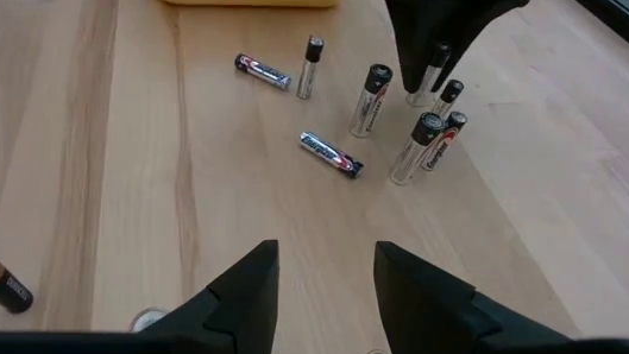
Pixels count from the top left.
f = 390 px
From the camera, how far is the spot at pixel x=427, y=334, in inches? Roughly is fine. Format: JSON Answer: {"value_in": 3}
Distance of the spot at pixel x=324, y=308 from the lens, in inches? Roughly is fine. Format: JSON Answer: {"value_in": 7}
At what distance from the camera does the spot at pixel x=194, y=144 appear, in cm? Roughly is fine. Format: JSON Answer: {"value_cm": 23}
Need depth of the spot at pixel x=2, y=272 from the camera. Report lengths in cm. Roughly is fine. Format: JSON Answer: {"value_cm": 13}
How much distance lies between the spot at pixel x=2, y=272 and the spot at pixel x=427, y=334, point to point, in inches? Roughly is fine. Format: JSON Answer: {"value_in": 6}
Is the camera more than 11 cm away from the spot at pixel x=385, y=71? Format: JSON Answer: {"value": true}
